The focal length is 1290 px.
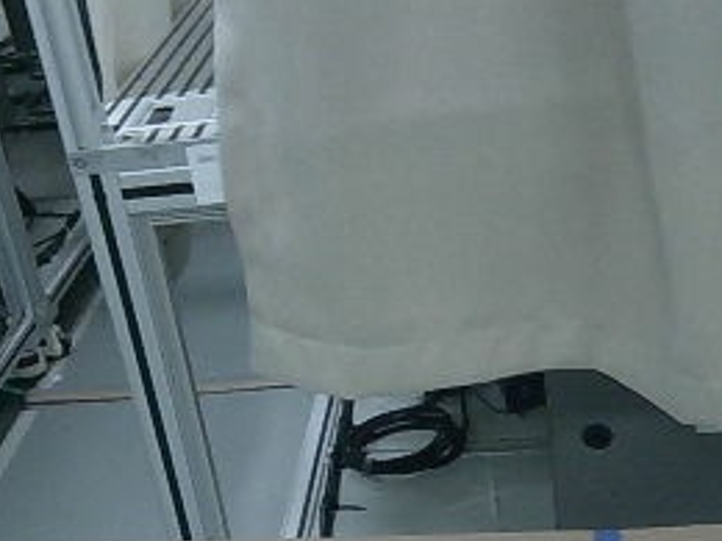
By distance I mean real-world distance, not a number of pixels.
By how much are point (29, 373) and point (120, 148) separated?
142.9 cm

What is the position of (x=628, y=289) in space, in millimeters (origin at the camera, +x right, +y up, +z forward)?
(215, -17, 1051)

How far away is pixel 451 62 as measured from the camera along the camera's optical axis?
1005 mm

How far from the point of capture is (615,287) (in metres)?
1.06

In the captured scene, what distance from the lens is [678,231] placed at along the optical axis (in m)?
0.96

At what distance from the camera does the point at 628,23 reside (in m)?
0.91

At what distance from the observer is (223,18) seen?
3.287 ft

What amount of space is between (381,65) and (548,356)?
289mm

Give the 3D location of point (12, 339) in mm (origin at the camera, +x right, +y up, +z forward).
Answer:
(-639, -126, 2338)

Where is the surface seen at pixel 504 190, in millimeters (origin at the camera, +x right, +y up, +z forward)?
(113, 63, 1042)

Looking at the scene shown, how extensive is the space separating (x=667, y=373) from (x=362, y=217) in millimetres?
272

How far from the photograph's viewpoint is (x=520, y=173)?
103.7 centimetres

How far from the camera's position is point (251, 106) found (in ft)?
3.34

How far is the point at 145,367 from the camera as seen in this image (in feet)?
3.79

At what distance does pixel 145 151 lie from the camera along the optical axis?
3.487ft
